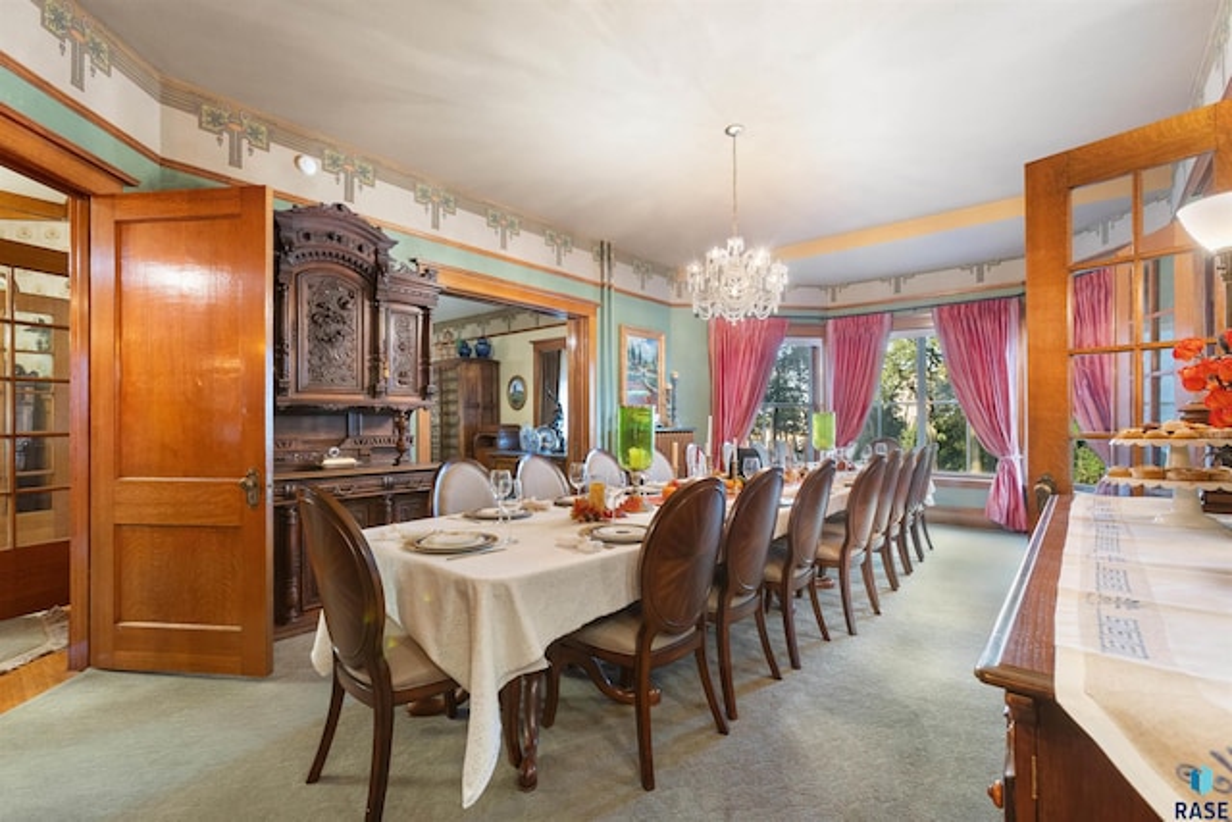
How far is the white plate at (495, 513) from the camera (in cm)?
227.7
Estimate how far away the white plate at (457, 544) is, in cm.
177.8
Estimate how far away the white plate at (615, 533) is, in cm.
191.0
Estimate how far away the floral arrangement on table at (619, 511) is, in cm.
220.3
